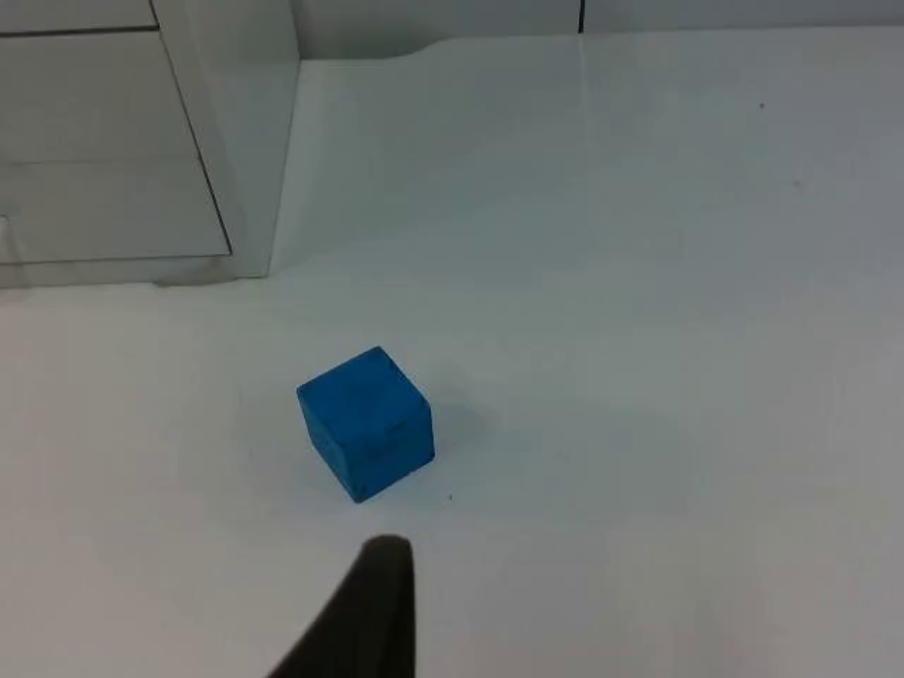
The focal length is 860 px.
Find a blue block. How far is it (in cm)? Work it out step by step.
Location: (365, 421)
Edge pixels: (336, 366), (403, 476)
Size in pixels = √((403 - 336)² + (476 - 366)²) = 129 px
Physical size ≈ 6.7 cm
Distance from the camera = focal length × physical size / size in pixels = 860 × 6.7 / 129 = 44.7 cm
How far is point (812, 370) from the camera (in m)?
0.49
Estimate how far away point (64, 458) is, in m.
0.47
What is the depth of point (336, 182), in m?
0.61
